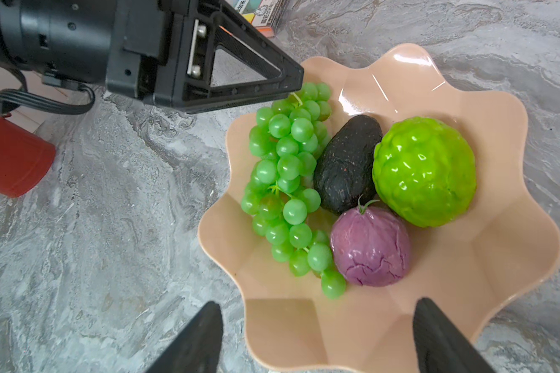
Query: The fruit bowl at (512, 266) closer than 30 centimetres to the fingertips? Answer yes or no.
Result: Yes.
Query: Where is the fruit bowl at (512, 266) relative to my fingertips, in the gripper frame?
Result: Right 11.6 centimetres; down 4.3 centimetres; forward 6.2 centimetres.
